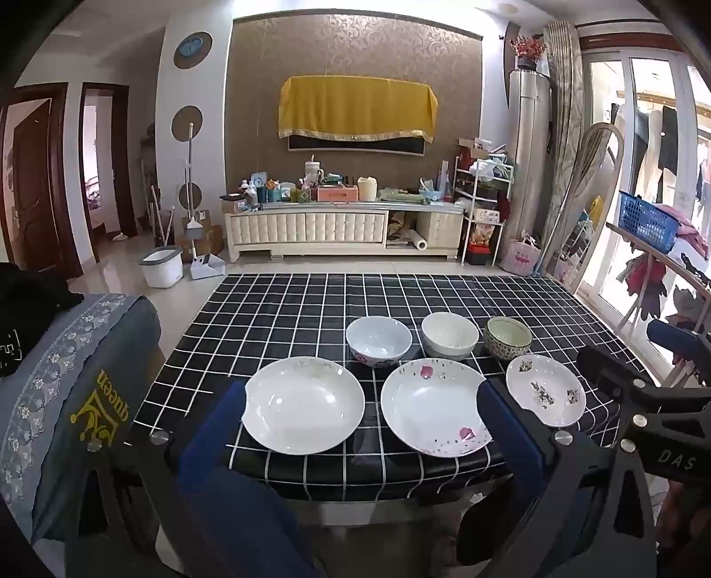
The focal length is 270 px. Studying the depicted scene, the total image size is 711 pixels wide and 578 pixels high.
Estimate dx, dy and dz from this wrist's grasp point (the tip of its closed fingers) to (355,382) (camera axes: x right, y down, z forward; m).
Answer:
(-0.006, 0.087, 0.252)

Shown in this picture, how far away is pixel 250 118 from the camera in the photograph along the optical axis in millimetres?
1592

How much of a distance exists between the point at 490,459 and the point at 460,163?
2078 millimetres

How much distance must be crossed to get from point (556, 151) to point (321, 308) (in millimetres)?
2190

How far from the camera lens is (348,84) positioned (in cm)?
147.7

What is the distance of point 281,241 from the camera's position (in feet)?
5.801

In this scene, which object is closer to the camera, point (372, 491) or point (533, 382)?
point (372, 491)

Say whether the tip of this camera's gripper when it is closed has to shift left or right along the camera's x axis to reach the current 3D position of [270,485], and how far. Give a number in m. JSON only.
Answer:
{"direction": "left", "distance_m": 0.111}

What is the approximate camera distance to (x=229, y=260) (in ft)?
5.925

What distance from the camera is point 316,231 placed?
176.5 cm

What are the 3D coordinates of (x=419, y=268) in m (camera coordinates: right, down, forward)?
(0.406, -0.204, 1.830)

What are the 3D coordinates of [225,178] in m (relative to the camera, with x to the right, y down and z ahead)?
(-1.053, -0.940, 1.799)

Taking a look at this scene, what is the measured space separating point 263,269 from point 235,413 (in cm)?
171.8

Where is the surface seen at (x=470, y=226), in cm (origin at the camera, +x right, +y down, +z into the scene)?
(80.5, -52.0, 181.7)

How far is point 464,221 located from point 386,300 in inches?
58.88

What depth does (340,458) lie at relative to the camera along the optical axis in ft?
0.987

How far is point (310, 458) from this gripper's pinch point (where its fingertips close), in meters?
0.243

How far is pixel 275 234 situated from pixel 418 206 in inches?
38.50

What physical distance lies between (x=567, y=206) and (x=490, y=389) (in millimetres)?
2351

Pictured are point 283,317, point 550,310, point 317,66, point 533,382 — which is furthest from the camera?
point 317,66

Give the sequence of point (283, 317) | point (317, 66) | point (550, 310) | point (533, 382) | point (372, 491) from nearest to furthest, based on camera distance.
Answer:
point (372, 491), point (533, 382), point (283, 317), point (550, 310), point (317, 66)

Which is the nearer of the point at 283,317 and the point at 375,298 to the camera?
the point at 283,317

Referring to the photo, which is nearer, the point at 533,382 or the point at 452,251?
the point at 533,382

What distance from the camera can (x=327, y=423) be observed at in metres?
0.343

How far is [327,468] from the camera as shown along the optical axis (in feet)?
0.938

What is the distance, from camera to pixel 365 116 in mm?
1617

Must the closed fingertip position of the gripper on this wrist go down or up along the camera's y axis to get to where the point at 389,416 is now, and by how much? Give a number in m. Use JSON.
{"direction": "down", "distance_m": 0.121}
